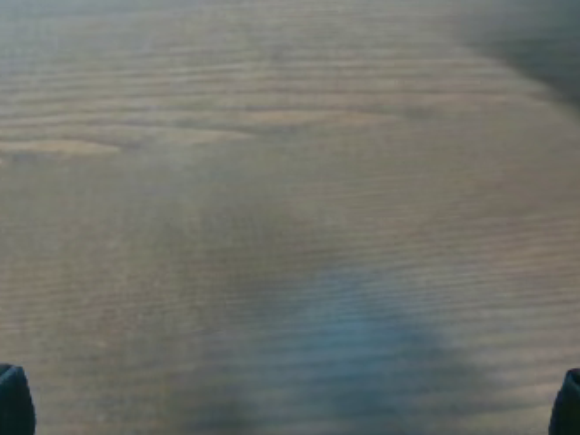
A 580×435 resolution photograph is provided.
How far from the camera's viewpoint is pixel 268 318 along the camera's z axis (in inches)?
9.55

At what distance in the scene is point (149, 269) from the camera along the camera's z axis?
0.26 m

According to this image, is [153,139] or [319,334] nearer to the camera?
[319,334]

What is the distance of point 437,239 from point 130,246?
5.65 inches

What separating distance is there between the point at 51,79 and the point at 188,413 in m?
0.23

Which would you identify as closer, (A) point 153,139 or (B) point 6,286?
(B) point 6,286

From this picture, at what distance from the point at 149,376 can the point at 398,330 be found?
103mm

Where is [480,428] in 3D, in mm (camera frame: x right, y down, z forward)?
(71, 78, 214)

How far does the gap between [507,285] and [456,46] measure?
18.2 cm

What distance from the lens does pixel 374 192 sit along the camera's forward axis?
0.29 meters

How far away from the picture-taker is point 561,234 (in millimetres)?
271

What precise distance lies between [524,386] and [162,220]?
174mm

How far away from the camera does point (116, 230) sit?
0.27 m

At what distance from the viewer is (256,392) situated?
0.731ft

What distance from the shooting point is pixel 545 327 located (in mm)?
240

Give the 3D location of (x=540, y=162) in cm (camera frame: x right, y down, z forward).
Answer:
(13.3, -2.9, 30.1)

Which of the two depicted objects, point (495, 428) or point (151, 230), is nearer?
point (495, 428)

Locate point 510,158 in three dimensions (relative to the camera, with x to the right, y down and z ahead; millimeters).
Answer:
(118, -32, 303)

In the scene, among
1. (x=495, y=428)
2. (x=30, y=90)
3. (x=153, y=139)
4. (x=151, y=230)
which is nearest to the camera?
(x=495, y=428)

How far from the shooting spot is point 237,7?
1.302 ft

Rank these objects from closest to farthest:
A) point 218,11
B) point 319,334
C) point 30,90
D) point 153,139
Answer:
1. point 319,334
2. point 153,139
3. point 30,90
4. point 218,11

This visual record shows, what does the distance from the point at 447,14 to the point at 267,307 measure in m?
0.26

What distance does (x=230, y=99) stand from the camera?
33.4cm
